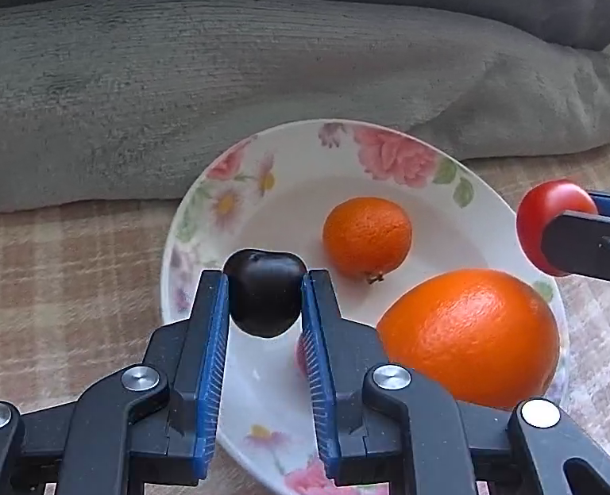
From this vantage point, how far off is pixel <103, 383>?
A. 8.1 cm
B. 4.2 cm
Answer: A
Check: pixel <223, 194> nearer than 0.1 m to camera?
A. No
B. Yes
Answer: A
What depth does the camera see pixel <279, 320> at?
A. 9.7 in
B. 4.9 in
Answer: B
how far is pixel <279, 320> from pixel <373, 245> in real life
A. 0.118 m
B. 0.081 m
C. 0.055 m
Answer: B
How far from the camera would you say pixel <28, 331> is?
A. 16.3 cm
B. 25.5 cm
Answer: A
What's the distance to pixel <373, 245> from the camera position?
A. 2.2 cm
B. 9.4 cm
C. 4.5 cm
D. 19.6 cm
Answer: D
